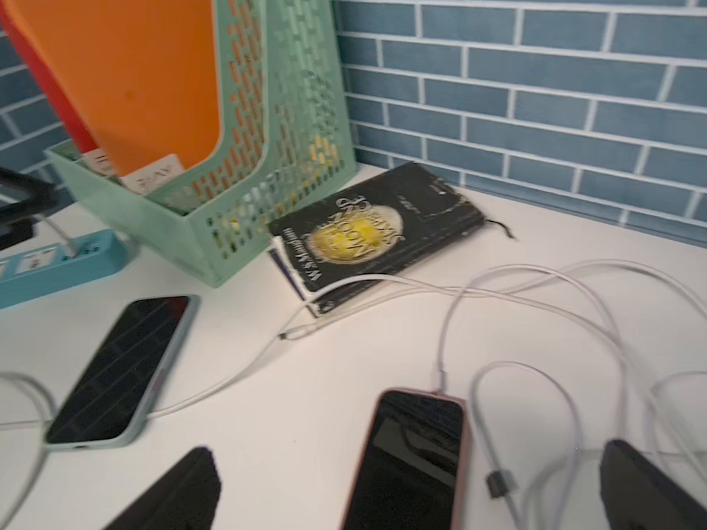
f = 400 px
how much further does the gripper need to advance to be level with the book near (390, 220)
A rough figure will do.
37cm

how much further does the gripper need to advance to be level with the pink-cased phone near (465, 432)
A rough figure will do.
15cm

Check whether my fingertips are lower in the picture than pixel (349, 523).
Nope

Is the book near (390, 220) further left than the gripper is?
Yep

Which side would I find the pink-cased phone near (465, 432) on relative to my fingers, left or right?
Right

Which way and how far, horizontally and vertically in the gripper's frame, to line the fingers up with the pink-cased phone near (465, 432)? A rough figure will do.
Right by 5cm / down by 18cm

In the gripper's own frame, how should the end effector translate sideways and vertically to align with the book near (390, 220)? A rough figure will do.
Left by 1cm / down by 11cm

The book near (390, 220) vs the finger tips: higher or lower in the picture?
Higher

